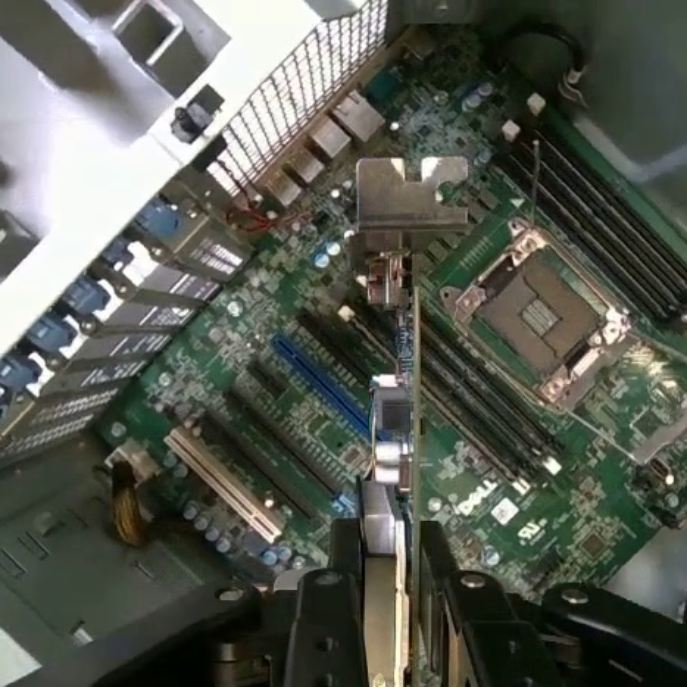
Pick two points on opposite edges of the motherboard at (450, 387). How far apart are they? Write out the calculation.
Actual span ≈ 28.5 cm
Edge pixels: (275, 228), (633, 554)
Span in pixels = sqrt((633 - 275)^2 + (554 - 228)^2) = 484 px
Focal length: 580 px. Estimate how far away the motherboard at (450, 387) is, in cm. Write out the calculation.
Depth = focal length * actual span / span in pixels = 580 * 28.5 / 484 = 34.2 cm
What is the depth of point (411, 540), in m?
0.135
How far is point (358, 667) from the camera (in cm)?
7.8
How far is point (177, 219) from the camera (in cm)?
22.1
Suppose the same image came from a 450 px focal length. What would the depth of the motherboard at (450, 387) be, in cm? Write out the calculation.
Depth = focal length * actual span / span in pixels = 450 * 28.5 / 484 = 26.5 cm
